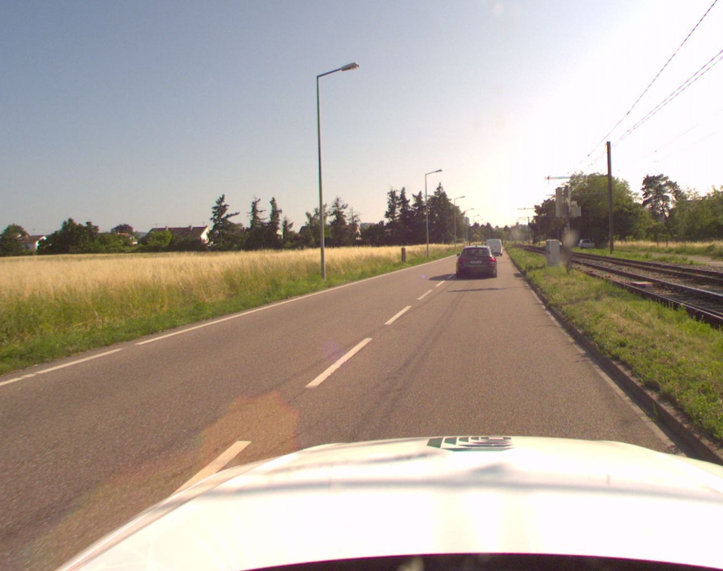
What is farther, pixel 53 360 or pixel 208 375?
pixel 53 360

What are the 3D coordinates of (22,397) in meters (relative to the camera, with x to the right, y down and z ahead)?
(-3.44, 1.12, 6.36)

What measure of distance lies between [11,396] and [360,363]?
3672 mm

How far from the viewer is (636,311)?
7923 millimetres

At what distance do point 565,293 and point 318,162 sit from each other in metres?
12.2

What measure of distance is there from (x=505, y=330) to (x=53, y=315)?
784 cm

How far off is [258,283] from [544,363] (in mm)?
13029

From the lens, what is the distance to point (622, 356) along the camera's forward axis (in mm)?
5809

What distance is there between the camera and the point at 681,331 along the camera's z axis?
6169 millimetres

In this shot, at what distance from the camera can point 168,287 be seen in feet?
45.7

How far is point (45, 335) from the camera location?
27.6 ft

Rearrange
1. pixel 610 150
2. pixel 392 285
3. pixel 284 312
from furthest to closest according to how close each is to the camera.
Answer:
pixel 610 150
pixel 392 285
pixel 284 312

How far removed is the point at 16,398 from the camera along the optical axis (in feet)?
20.7

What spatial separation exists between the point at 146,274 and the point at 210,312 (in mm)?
1767

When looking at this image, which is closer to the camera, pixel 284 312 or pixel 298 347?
pixel 298 347

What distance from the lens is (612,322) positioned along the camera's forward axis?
6.87 metres

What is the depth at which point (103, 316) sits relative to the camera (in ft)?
36.5

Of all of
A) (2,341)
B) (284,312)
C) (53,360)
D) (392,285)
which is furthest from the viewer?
(392,285)

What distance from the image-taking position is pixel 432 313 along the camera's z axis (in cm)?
1155

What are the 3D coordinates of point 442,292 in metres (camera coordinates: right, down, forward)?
(2.72, 0.23, 16.56)

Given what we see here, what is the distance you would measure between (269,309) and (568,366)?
28.9 ft

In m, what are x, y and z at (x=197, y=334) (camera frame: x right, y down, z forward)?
(-2.77, 0.82, 10.04)

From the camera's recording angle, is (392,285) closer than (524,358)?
No
